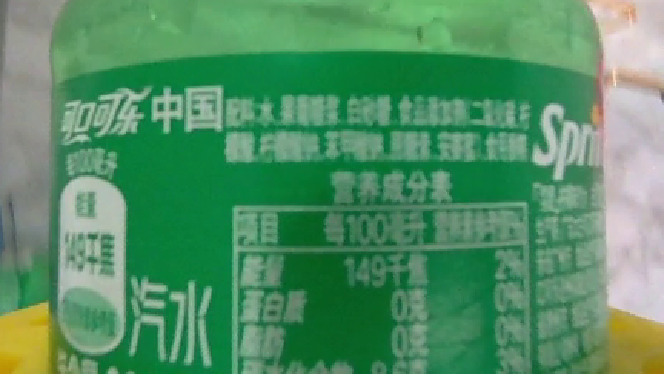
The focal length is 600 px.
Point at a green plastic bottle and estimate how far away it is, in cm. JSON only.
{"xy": [331, 276], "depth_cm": 5.1}
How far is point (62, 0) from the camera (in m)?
0.480
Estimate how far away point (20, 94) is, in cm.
41.2
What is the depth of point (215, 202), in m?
0.053
